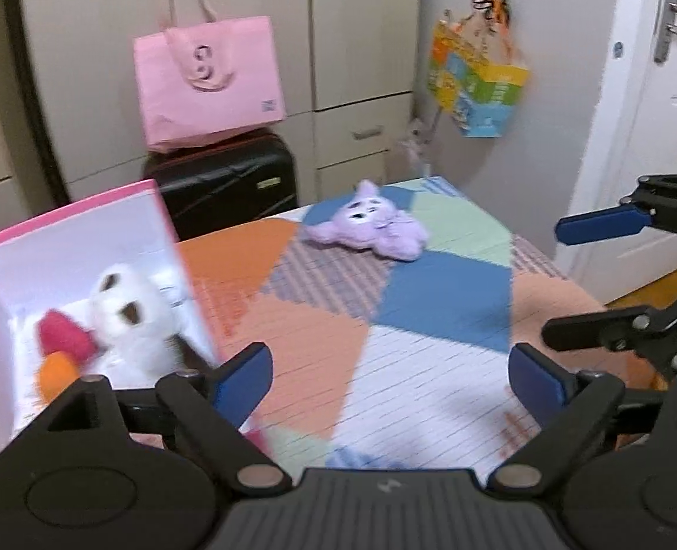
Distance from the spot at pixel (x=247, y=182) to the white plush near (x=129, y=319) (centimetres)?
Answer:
Looks like 66.5 cm.
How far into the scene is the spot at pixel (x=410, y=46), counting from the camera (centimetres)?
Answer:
It's roughly 118.5 cm from the lens.
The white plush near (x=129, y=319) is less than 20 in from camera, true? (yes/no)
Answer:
yes
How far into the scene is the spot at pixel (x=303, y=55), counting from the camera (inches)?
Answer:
About 41.6 in.
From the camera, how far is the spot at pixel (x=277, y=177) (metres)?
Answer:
It's 0.973 m away.
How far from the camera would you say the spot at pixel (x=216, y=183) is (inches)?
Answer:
I'd estimate 36.0 in.
